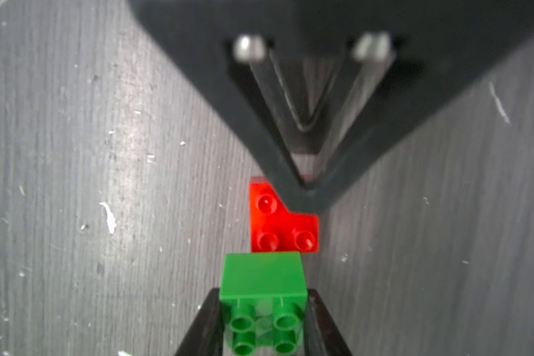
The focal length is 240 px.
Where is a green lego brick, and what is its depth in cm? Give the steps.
Position in the image: (264, 293)
Edge pixels: (221, 306), (306, 302)
Size in pixels = √((306 − 221)² + (306 − 302)²) = 85 px
True size ≈ 3.0 cm
Distance = focal length × true size / size in pixels = 240 × 3.0 / 85 = 8.5 cm
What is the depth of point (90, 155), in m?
0.12
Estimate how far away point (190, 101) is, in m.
0.12
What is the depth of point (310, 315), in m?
0.08
